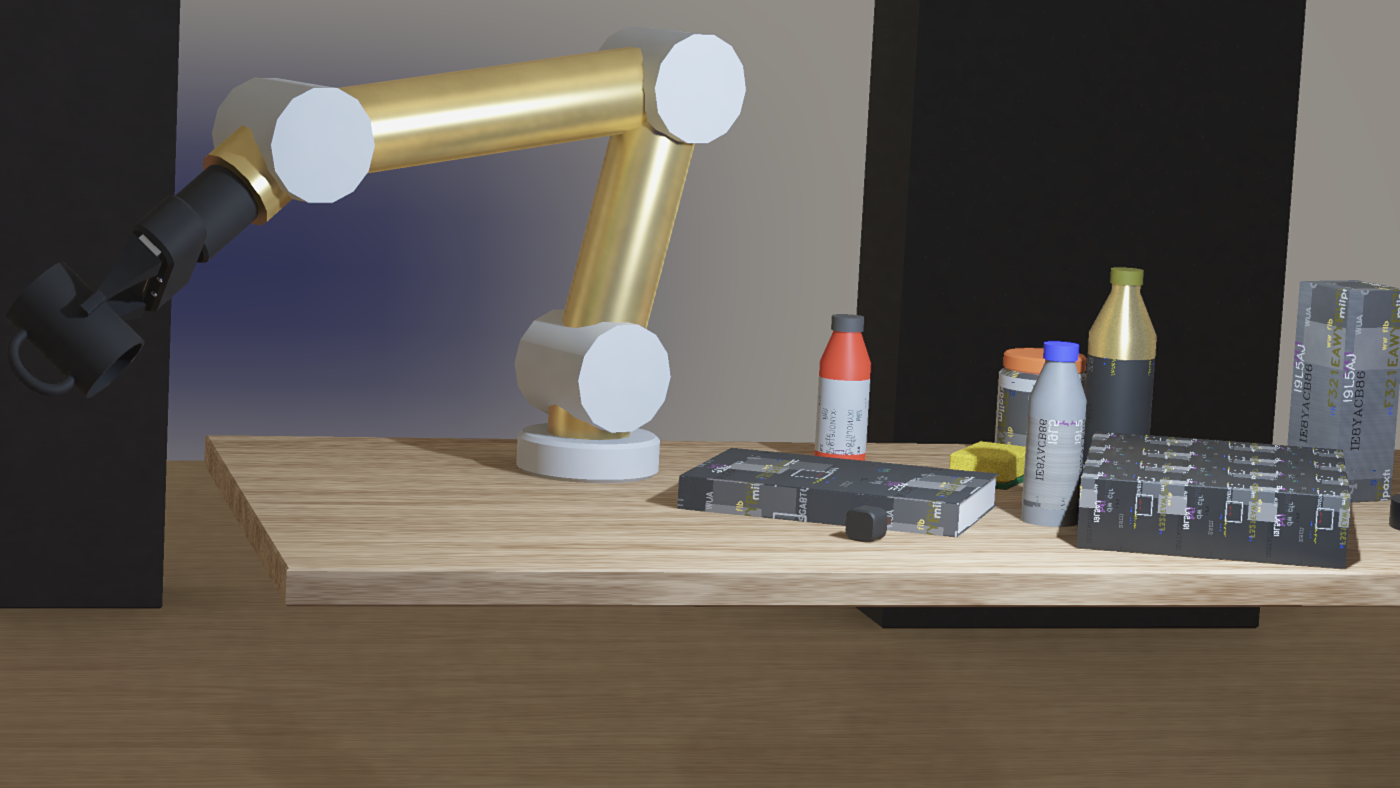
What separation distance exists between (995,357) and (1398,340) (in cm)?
283.9

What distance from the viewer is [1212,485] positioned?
296.4 centimetres

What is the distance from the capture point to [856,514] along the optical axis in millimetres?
2960

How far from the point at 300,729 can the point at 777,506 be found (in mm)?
2324

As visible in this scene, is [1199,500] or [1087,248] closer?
[1199,500]

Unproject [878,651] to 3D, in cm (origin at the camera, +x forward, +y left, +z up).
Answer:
(596.2, -29.7, -42.8)

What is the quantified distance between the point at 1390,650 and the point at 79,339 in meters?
3.734

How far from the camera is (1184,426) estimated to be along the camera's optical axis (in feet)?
20.374

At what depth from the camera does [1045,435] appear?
10.061 ft

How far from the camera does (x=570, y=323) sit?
3194mm

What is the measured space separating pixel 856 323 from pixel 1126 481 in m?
0.413

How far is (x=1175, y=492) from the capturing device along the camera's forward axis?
2962 mm

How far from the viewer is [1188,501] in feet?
9.717

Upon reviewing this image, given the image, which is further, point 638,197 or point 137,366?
point 137,366

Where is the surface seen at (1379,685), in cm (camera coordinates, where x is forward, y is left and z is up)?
(590.2, -111.9, -48.0)

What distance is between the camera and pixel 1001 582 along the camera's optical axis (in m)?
2.872

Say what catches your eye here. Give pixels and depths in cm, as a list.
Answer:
- box [1348,379]: 325.0 cm
